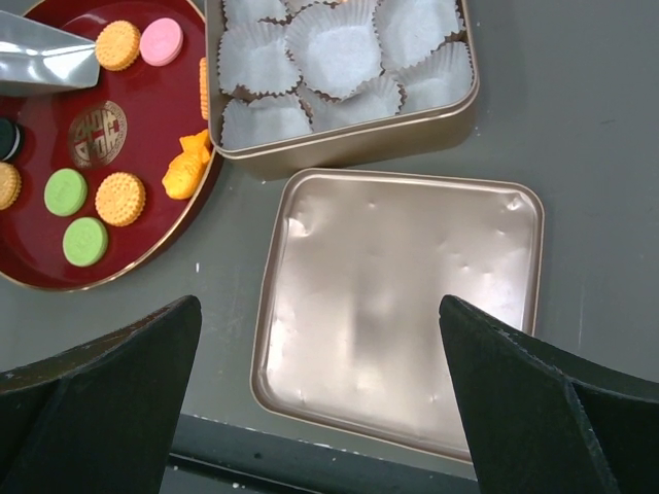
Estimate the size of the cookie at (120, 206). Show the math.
True size ~ 4.9 cm
Opposite edges: (120, 172), (120, 226)
Size in pixels = 226 - 172 = 54 px
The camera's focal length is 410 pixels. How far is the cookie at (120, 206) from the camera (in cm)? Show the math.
Distance from the camera = focal length * true size / size in pixels = 410 * 4.9 / 54 = 37.2 cm
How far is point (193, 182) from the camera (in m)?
0.329
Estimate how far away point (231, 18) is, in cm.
33.3
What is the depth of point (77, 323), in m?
0.361
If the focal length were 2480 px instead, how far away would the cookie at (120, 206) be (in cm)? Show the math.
Distance from the camera = focal length * true size / size in pixels = 2480 * 4.9 / 54 = 225.0 cm
